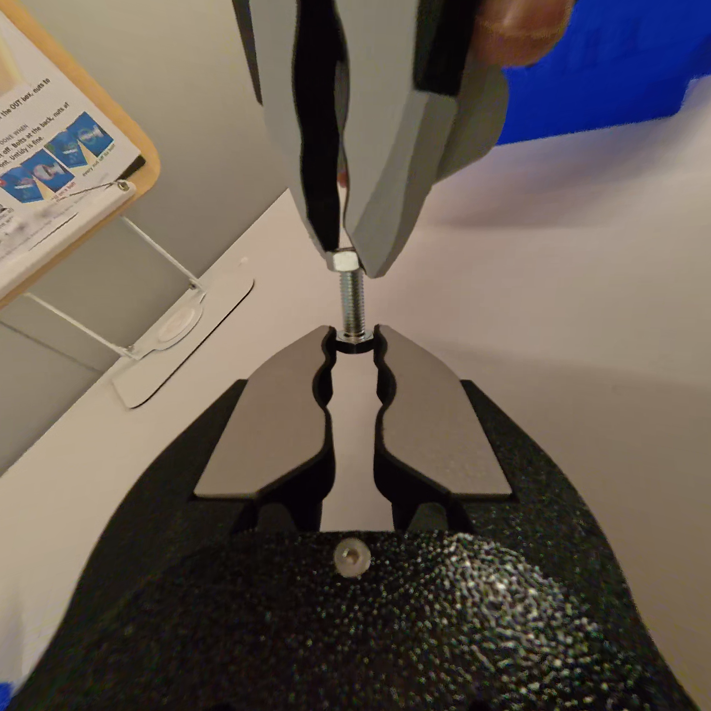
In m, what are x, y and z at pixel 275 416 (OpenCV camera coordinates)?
(-0.022, 0.017, 0.082)

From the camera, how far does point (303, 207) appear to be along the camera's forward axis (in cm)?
11.1

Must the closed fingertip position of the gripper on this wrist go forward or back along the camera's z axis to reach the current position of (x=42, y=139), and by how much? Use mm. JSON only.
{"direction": "forward", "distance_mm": 189}

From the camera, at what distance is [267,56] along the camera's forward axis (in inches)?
3.68

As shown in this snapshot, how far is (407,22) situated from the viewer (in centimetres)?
6.1

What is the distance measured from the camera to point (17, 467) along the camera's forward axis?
39.5 centimetres

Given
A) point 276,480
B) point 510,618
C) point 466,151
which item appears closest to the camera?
point 510,618

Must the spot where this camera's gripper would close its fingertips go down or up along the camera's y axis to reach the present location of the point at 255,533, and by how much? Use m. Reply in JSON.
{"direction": "down", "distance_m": 0.041}

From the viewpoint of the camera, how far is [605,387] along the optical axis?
0.153m

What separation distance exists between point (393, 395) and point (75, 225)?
45.1 centimetres

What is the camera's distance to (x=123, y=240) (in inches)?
17.78

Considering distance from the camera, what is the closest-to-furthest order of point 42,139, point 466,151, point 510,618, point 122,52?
point 510,618 → point 466,151 → point 42,139 → point 122,52

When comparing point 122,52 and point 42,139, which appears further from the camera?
point 122,52

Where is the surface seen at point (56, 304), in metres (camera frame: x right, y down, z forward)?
(-0.415, -0.070, 0.414)

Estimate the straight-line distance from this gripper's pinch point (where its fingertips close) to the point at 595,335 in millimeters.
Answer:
140

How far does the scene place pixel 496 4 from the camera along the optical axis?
2.71 inches

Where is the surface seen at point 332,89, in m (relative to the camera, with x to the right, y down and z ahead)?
(-0.008, -0.088, 0.099)

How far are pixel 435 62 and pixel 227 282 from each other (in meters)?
0.449

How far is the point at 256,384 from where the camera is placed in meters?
0.094

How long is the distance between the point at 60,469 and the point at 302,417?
433 mm

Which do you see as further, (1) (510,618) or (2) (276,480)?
(2) (276,480)

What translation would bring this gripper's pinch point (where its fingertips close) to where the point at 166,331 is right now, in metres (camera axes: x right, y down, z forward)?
(-0.269, -0.025, 0.281)

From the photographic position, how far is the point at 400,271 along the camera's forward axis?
28.7 centimetres

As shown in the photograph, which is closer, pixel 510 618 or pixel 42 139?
pixel 510 618

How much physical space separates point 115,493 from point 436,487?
1.090ft

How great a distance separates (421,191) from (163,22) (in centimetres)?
64.0

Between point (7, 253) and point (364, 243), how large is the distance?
1.502 feet
